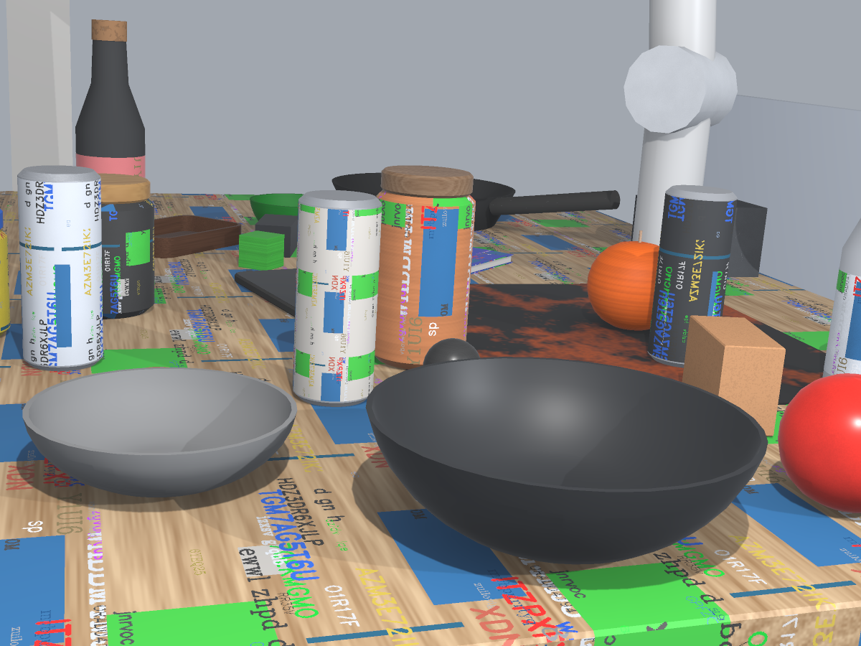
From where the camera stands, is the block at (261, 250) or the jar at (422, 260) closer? jar
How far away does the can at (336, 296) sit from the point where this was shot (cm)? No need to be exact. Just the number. 70
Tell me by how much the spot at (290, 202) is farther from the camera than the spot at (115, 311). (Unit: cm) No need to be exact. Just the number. 45
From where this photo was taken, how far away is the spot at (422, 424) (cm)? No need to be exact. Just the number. 60
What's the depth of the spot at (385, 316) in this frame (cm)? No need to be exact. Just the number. 80
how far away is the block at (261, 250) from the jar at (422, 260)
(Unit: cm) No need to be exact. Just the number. 36
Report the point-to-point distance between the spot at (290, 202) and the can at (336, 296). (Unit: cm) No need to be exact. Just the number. 66
